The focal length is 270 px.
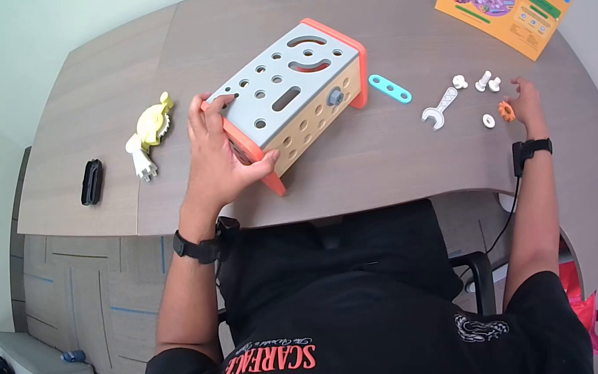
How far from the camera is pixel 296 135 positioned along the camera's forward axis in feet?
1.261

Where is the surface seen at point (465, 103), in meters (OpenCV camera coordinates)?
(0.386, -0.180, 0.505)

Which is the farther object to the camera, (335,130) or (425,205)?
(425,205)

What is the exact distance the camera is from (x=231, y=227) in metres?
0.398

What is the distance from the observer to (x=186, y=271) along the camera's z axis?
0.335m

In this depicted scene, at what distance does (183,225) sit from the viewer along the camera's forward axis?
34.7cm

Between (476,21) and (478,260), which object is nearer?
(478,260)

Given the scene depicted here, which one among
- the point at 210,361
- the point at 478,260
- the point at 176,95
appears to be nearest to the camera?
the point at 210,361

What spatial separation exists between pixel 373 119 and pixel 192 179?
0.360m

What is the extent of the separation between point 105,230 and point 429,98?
77.3 cm

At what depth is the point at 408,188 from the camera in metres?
0.467

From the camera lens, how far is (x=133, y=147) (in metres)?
0.485

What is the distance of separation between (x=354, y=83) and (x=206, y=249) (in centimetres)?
36.1

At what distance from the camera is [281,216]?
1.535 ft

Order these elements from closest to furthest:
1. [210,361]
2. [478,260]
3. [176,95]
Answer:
[210,361], [478,260], [176,95]

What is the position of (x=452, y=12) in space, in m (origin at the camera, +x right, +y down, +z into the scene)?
(0.484, -0.518, 0.594)

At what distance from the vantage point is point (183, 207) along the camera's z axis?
1.141 feet

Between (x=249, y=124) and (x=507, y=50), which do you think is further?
(x=507, y=50)

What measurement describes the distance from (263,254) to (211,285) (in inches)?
5.71

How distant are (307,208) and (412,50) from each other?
1.555 feet

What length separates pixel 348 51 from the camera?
0.379 meters

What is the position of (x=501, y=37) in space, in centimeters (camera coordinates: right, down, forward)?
(65.0, -44.3, 56.0)

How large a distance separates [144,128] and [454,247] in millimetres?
1314
